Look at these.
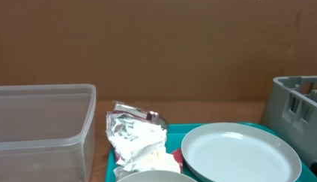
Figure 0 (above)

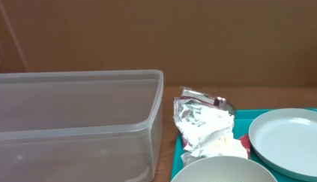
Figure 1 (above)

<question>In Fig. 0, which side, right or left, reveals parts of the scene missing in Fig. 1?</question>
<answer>right</answer>
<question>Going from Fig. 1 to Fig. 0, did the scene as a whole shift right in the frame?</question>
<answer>no</answer>
